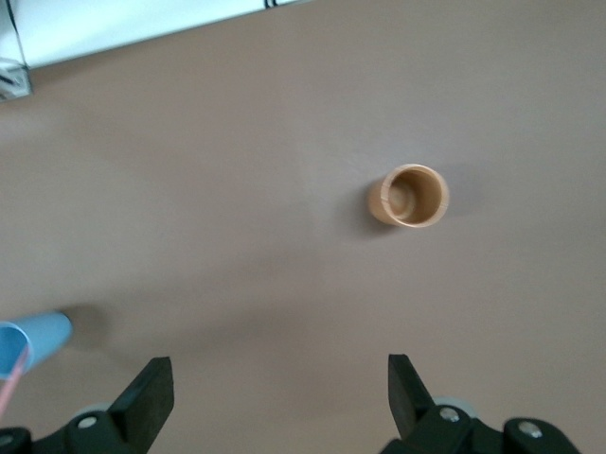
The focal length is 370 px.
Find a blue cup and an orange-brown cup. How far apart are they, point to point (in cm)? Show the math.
Blue cup: at (44, 331), depth: about 54.4 cm
Orange-brown cup: at (411, 198), depth: about 56.5 cm
Offset across the image: about 58.9 cm
Depth offset = 56.5 - 54.4 = 2.1 cm
Straight-line distance = sqrt(offset across the image^2 + depth offset^2) = sqrt(58.9^2 + 2.1^2) = 58.9 cm
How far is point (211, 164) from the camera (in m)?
0.59
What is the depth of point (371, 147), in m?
0.58
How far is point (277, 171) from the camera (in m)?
0.59
